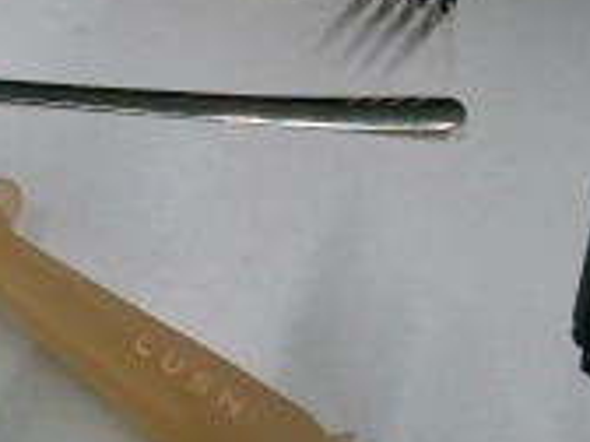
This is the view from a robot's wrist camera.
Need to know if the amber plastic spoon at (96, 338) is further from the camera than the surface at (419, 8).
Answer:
No
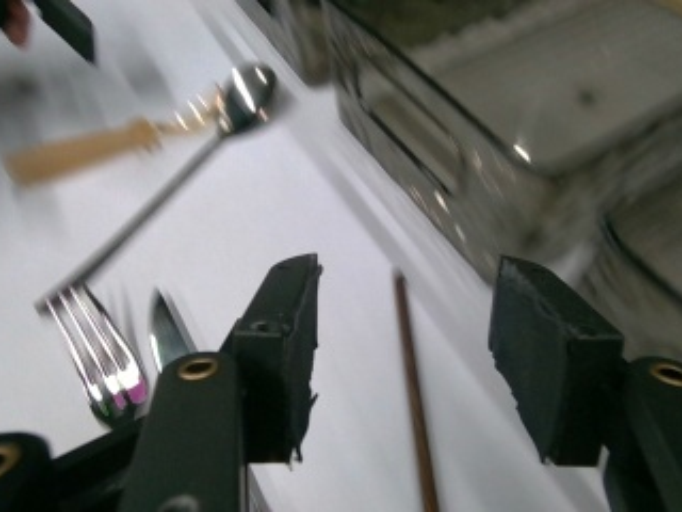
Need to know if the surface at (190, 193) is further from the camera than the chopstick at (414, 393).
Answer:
Yes
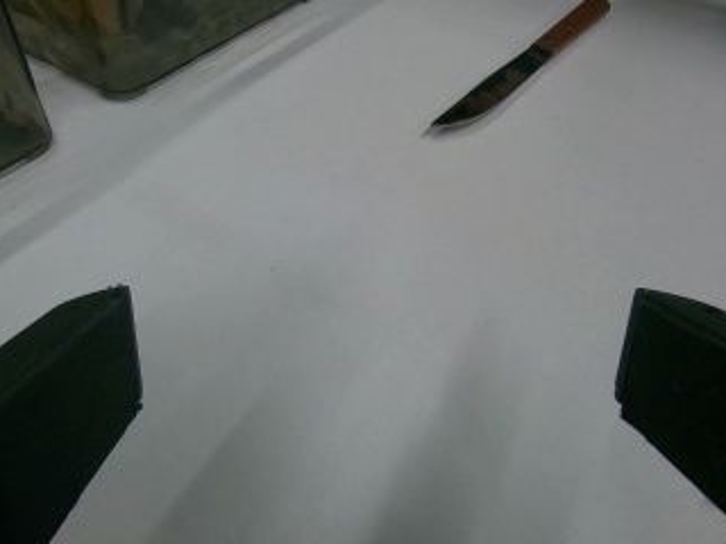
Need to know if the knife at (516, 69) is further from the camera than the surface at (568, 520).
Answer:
Yes
